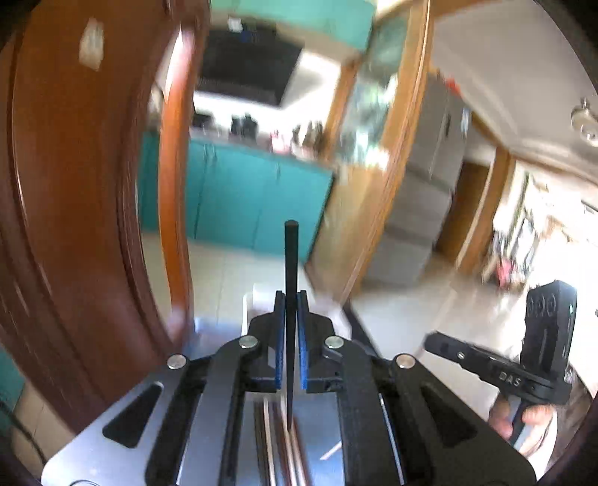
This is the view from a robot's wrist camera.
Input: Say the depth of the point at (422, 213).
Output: About 159.2 centimeters.
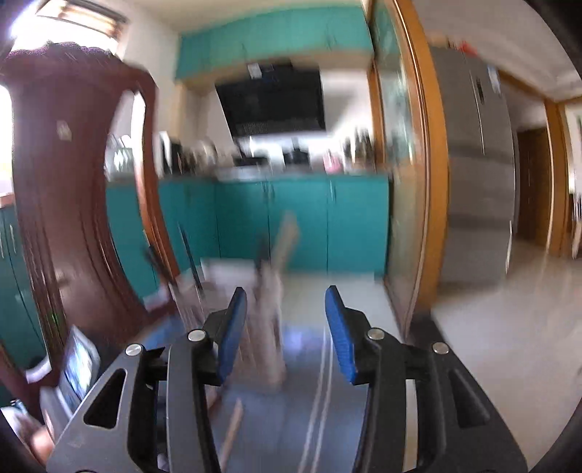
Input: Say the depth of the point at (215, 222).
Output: About 161.9 centimeters.
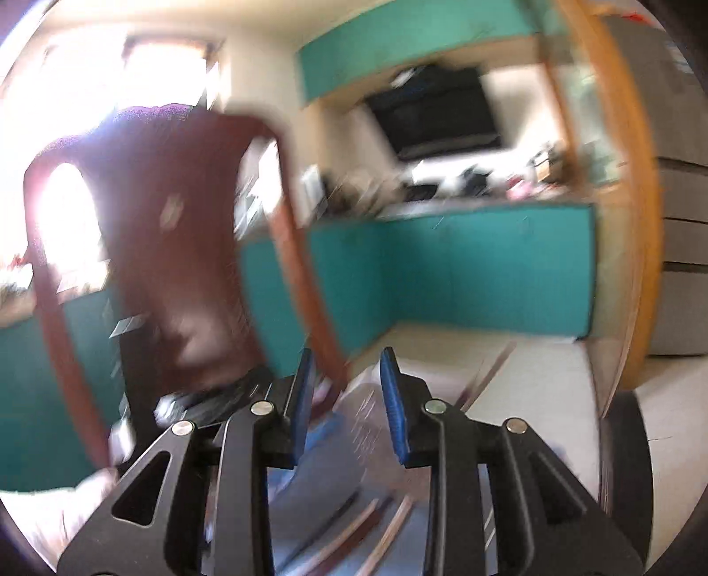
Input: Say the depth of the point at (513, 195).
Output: About 124.7 centimeters.
